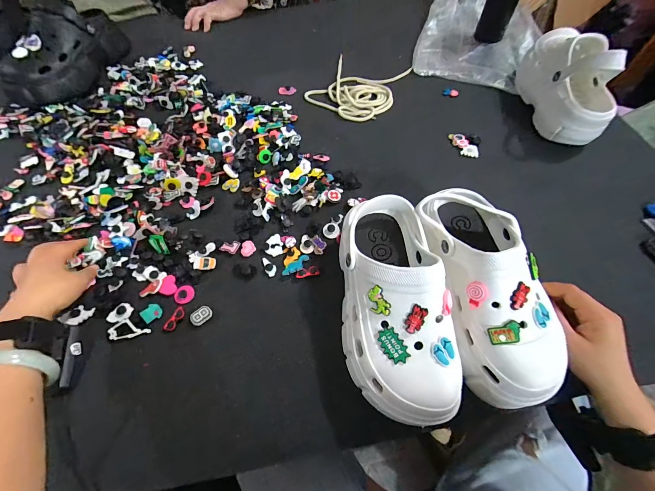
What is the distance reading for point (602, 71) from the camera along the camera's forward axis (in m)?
0.47

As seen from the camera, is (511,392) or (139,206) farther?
(139,206)

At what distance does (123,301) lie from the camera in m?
0.40

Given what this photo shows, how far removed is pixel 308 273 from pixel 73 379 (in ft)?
0.94

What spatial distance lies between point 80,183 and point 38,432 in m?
0.41

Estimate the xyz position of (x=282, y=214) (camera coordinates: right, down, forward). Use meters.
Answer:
(-0.069, -0.047, 0.453)

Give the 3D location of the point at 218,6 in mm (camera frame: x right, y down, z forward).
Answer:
(-273, -600, 745)

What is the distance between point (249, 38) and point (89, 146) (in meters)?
0.45

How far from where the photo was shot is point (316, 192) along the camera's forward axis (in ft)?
1.55

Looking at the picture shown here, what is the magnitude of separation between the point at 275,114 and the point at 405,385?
50.1 cm

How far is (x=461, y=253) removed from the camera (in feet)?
1.05

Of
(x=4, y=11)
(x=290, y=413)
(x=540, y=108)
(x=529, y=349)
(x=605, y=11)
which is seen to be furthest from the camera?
(x=605, y=11)

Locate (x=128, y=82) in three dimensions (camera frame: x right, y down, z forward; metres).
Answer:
(-0.420, -0.343, 0.625)

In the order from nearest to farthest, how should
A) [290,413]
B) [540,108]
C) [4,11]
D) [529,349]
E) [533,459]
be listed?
[529,349] < [290,413] < [533,459] < [540,108] < [4,11]

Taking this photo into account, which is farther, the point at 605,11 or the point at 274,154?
the point at 605,11

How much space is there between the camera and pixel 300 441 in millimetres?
333

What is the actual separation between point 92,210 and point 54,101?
0.978 ft

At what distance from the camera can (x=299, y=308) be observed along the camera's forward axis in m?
0.39

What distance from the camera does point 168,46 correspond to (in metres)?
0.71

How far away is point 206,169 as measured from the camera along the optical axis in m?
0.51

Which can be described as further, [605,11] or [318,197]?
[605,11]

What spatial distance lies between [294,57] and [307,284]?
21.83 inches

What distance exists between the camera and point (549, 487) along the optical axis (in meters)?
0.43
